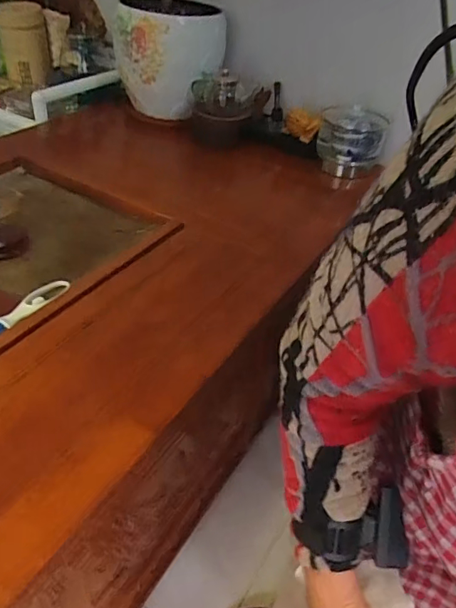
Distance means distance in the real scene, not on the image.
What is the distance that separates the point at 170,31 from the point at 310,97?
0.377 metres

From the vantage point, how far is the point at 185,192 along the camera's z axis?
1.295 metres

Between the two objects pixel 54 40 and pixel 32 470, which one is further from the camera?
pixel 54 40

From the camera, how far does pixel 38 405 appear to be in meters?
0.563

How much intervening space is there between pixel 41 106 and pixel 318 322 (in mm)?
1312

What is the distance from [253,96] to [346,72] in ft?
0.801

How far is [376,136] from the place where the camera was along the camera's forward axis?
109.0 cm

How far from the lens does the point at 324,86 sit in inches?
46.77

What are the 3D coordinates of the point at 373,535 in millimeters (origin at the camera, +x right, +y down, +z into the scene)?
(129, 205, 429)

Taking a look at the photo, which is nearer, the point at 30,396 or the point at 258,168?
the point at 30,396

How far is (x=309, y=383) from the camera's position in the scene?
362 millimetres

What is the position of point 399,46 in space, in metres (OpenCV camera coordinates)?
(0.369, -0.555, 1.042)

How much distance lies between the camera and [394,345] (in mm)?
264

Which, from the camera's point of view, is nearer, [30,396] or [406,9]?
[30,396]

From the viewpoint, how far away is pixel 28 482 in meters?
0.494

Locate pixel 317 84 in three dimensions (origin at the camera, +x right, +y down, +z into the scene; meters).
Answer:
(0.215, -0.528, 1.168)

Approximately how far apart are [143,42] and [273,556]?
1.278m

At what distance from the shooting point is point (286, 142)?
1.297m

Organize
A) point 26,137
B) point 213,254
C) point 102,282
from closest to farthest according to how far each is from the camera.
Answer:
point 102,282 < point 213,254 < point 26,137

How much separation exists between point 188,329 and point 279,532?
853 mm

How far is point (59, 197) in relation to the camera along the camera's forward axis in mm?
1020

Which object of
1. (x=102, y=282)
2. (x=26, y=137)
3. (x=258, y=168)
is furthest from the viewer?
(x=258, y=168)

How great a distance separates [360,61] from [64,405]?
3.446ft
